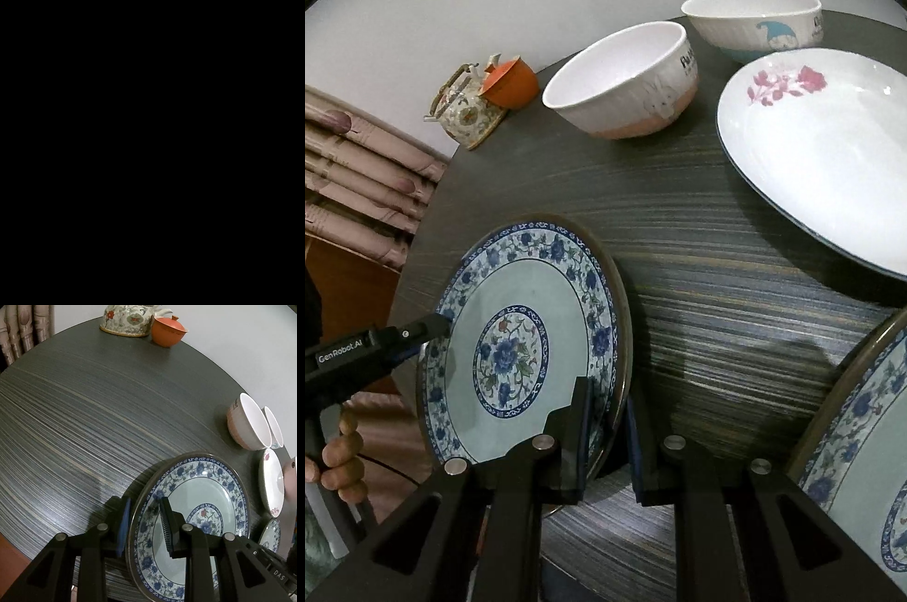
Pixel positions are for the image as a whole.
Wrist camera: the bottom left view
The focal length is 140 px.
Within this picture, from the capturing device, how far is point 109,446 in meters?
0.153

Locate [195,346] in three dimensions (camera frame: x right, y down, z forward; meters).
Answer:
(0.148, -0.339, 0.332)

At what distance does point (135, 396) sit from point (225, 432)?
0.575ft

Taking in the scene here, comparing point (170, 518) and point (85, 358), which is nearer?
point (170, 518)

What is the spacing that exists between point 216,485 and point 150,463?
0.090 m

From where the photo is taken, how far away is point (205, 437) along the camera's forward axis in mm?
210

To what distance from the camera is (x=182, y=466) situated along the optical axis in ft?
0.473

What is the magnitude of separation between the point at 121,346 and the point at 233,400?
293 millimetres

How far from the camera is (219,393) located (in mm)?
276

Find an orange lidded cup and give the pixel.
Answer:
(168, 330)

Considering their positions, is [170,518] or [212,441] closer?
[170,518]

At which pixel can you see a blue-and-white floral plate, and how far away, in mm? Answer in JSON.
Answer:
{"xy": [196, 510], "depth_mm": 145}

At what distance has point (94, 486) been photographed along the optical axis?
135 mm

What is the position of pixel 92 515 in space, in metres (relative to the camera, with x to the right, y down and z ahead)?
(-0.057, 0.062, 0.124)

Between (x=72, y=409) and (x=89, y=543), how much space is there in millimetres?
153

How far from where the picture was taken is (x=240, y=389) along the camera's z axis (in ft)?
1.150

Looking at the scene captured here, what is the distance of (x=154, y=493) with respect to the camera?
0.126 meters

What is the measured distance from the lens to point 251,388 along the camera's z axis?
348mm

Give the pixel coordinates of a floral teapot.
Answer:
[124, 321]

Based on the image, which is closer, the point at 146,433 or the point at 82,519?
the point at 82,519
